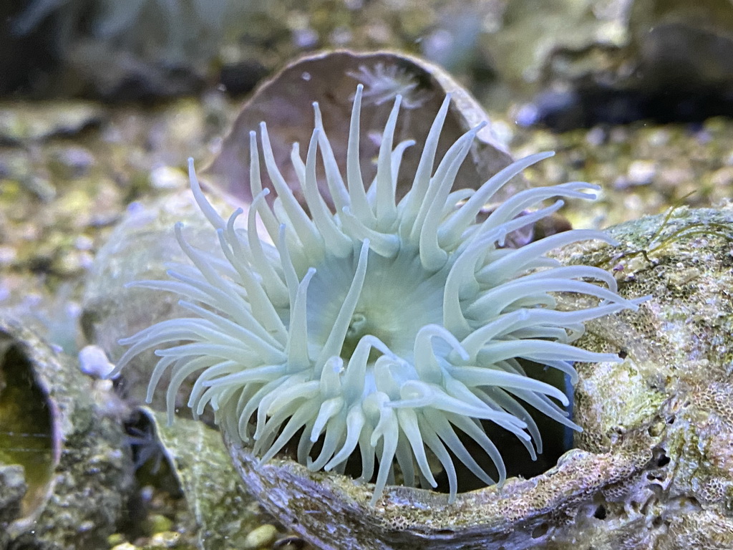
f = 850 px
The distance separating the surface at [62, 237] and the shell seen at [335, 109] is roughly 8.2 centimeters.
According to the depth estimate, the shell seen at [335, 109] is 14.5 centimeters from the camera.
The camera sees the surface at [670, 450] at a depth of 9.5 centimeters.
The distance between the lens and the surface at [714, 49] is 17.4 centimeters.
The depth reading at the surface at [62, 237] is 19.3 centimeters.
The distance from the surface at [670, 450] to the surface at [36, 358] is 8.6 centimeters.
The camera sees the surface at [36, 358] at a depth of 12.3 centimeters.
